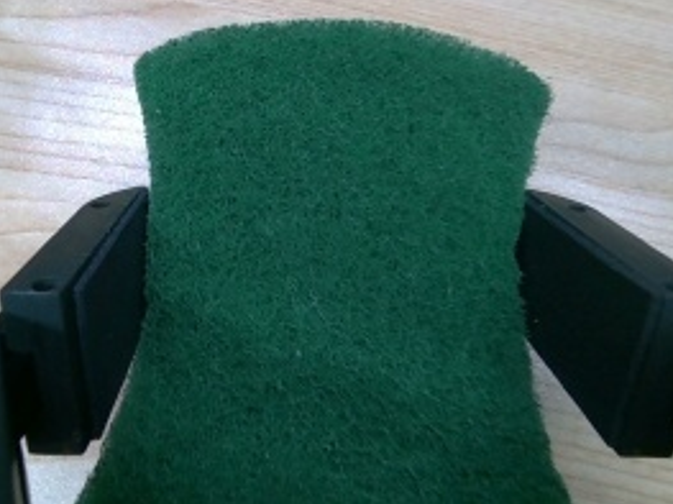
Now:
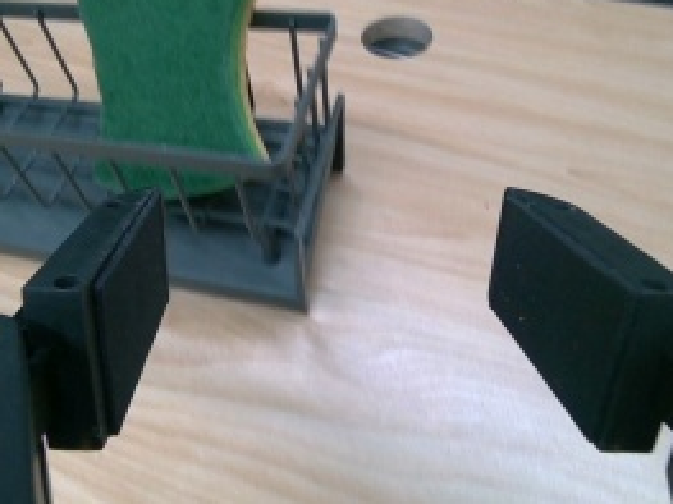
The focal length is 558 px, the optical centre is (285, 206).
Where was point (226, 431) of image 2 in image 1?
out of view
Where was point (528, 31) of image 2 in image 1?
out of view
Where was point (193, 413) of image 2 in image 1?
out of view
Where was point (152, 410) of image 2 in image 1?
out of view
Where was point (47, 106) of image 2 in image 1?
out of view
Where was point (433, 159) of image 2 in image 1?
out of view
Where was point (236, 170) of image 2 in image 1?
out of view
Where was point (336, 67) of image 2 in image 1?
out of view
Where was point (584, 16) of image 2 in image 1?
out of view
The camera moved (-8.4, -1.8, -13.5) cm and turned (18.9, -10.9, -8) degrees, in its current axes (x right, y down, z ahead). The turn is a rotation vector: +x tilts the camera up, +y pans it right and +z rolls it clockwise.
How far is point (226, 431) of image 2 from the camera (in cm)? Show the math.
Same point in image 1: out of view, so can't triangulate
Estimated depth ≈ 23.8 cm
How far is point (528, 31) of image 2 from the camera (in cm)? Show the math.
Same point in image 1: out of view, so can't triangulate
Estimated depth ≈ 38.1 cm
